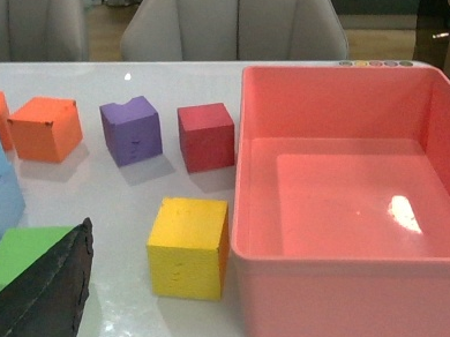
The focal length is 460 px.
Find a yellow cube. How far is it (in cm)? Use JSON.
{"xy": [189, 247], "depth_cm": 37.0}
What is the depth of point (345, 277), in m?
0.312
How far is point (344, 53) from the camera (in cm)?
93.5
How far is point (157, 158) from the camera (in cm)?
60.0
